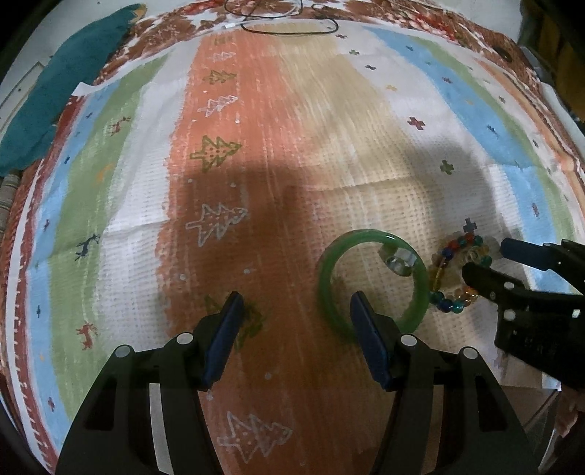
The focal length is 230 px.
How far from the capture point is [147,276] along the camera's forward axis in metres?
0.126

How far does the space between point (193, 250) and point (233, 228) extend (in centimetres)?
3.0

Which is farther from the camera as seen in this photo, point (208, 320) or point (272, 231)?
point (272, 231)

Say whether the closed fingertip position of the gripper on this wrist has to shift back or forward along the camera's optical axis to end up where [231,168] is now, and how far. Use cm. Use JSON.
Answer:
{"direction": "forward", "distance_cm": 2.6}

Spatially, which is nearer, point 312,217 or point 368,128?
point 312,217

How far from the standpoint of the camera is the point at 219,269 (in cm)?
12.9

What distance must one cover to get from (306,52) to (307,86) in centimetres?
10.0

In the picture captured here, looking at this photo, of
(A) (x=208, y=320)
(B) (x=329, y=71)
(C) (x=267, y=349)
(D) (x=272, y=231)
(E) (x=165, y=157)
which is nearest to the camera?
(A) (x=208, y=320)

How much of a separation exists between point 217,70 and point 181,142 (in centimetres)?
13.6

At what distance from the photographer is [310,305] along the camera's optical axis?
0.124m

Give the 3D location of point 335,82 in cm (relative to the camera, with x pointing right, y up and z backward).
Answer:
(4.2, 17.2, -19.7)

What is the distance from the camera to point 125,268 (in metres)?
0.128

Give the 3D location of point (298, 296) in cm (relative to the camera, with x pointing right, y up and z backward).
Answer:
(0.1, -3.2, -12.5)

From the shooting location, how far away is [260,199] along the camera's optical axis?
0.485ft

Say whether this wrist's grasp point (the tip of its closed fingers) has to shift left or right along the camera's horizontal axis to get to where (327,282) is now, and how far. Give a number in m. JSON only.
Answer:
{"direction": "right", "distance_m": 0.018}

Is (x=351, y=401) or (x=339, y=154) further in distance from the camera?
(x=339, y=154)

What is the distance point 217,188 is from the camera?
0.150 meters

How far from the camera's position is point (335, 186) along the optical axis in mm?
152

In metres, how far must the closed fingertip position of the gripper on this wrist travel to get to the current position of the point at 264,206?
0.063

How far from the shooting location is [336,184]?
0.501ft

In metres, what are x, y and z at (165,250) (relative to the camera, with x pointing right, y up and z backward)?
(-0.088, -0.006, -0.132)

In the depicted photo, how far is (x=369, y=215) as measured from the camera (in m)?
0.144

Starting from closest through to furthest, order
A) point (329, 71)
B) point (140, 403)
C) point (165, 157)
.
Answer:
point (140, 403) → point (165, 157) → point (329, 71)

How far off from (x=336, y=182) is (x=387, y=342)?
0.369 feet

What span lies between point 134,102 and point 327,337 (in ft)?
1.151

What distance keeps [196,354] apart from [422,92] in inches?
12.57

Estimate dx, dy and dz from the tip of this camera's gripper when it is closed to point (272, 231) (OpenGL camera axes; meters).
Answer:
(-0.015, 0.041, -0.009)
